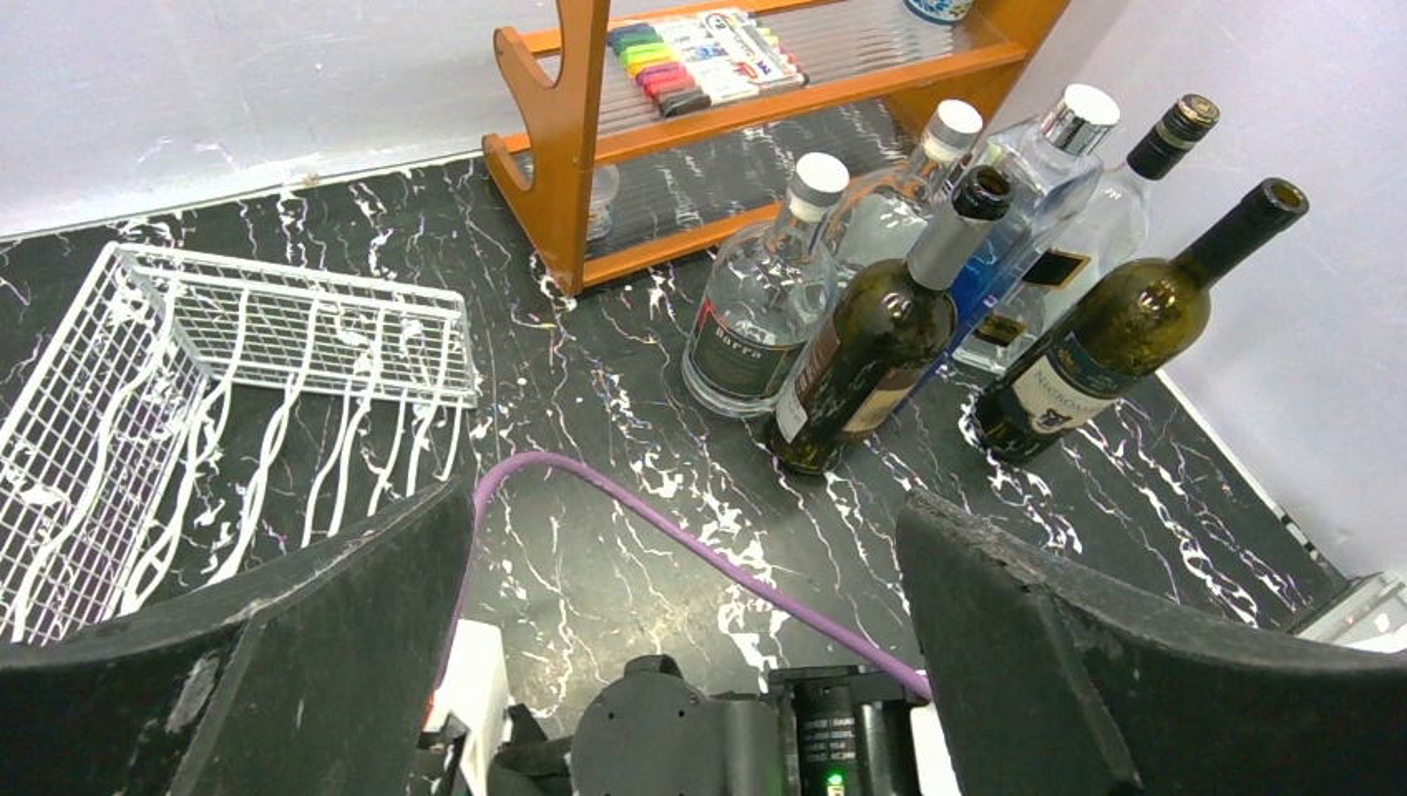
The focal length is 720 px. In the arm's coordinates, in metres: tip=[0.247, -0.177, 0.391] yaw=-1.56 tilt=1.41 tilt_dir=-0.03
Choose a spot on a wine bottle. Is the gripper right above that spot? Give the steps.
Wine bottle: pixel (876, 347)
Where the gripper would land: (565, 717)
Gap right in the image ~ 0.163 m
Gap up in the image ~ 0.194 m
Image right, in the arm's axes = (cos(yaw), sin(yaw)) = (cos(-1.56), sin(-1.56)) = (0.011, -1.000)
Image up, in the arm's axes = (-sin(yaw), cos(yaw)) = (1.000, 0.011)
Move = gap right * image right + gap up * image up = 0.163 * (0.011, -1.000) + 0.194 * (1.000, 0.011) = (0.196, -0.161) m
Goal = tip + move = (0.247, -0.177) + (0.196, -0.161) = (0.443, -0.338) m
Length of the move = sqrt(0.196**2 + (-0.161)**2) = 0.254 m
Lined up (within 0.02 m)? 0.254 >= 0.02, so no
